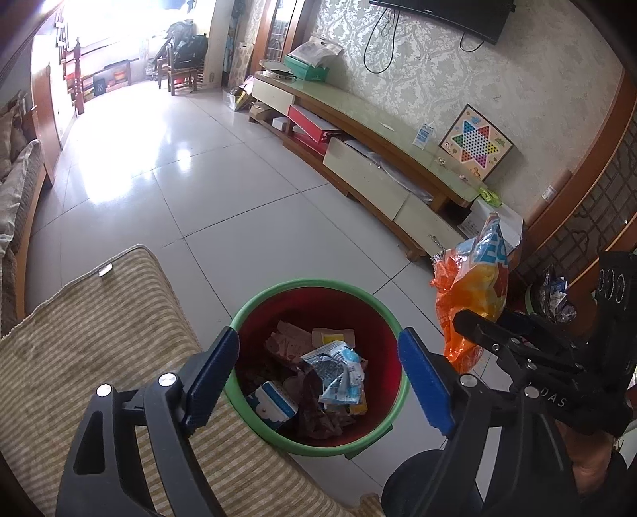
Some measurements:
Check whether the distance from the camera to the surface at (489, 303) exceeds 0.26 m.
No.
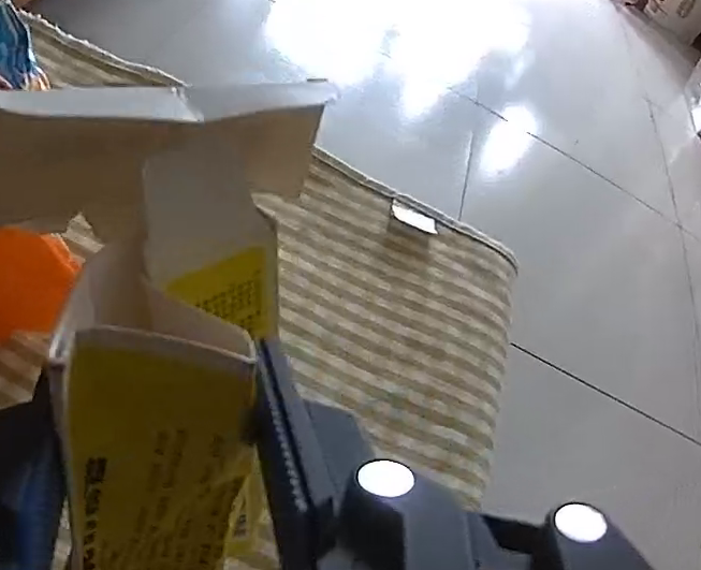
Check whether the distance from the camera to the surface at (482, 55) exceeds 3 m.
No.
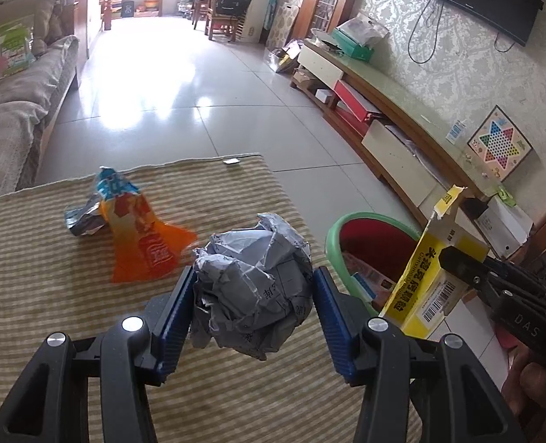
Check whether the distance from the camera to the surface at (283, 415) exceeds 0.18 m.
Yes.
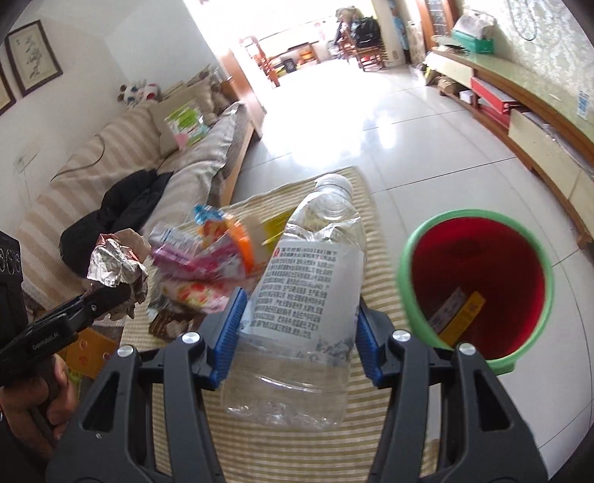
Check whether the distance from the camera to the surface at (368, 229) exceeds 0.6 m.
No.
